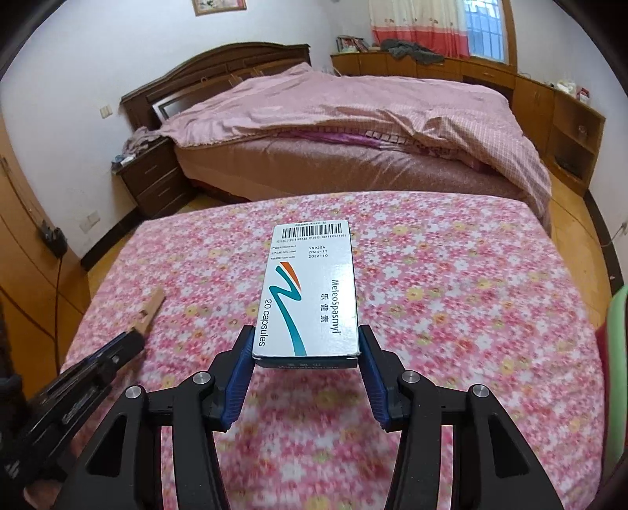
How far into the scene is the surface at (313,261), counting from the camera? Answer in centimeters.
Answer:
13.2 cm
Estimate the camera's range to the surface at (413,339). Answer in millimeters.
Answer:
141 mm
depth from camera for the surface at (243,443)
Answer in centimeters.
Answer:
11.4 cm
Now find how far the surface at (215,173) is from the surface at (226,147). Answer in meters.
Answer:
0.238 m
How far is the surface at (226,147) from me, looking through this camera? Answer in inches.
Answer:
37.2 in
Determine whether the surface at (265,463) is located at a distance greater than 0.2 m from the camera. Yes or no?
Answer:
no
